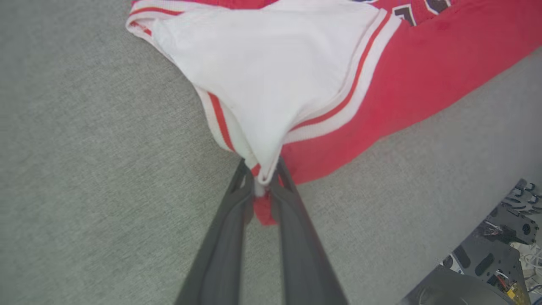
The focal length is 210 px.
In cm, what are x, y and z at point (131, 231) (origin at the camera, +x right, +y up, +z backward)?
(-9.6, -5.9, -13.7)

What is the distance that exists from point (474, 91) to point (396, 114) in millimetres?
100

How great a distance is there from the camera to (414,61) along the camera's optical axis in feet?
0.538

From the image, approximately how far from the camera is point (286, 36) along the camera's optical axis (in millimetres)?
139

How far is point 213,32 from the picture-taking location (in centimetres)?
13.7

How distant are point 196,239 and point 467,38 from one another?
282mm

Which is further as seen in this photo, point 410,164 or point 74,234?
point 410,164

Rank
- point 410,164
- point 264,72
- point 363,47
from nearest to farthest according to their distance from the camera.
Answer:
point 264,72, point 363,47, point 410,164

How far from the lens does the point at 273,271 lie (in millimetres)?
151

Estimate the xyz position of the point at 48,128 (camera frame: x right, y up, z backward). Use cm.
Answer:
(-15.9, 1.2, -13.7)

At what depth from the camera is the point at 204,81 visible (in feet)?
0.426

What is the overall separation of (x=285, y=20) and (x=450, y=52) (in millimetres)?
147

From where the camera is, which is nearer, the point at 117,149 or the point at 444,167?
the point at 117,149

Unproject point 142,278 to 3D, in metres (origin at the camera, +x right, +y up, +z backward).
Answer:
(-0.089, -0.091, -0.136)

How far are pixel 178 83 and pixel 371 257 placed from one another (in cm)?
20.4

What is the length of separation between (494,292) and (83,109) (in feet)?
1.812

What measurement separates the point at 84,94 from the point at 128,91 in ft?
0.104

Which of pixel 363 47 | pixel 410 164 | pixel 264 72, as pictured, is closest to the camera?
pixel 264 72

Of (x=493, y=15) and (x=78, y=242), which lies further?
(x=493, y=15)

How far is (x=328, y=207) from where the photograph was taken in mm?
160

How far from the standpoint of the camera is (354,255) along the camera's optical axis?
0.164 metres

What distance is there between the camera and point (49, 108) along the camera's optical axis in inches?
5.45

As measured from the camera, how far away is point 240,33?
13.7 cm
